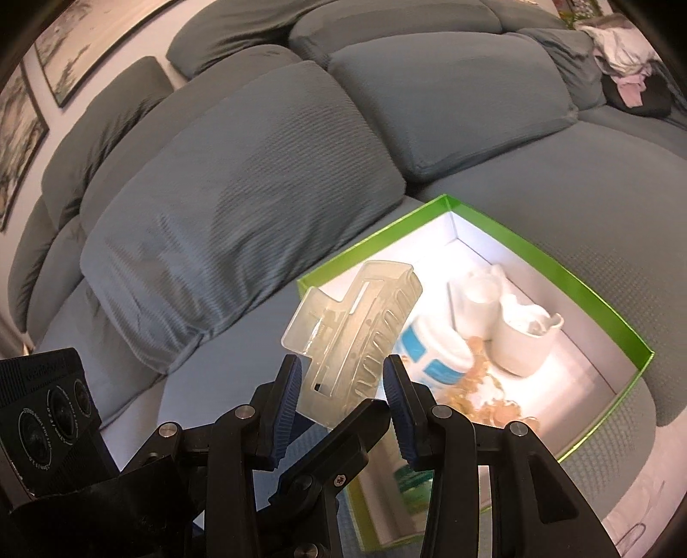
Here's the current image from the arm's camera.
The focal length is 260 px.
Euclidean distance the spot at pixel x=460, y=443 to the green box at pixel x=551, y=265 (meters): 0.171
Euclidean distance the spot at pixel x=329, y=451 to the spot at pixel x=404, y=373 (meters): 0.042
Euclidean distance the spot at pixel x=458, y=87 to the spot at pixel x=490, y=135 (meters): 0.118
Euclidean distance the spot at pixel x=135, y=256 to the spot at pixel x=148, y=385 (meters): 0.337
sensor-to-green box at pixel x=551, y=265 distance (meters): 0.154
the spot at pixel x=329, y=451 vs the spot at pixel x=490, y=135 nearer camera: spot at pixel x=329, y=451
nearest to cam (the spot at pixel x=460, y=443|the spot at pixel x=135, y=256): spot at pixel x=460, y=443
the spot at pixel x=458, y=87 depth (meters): 0.362
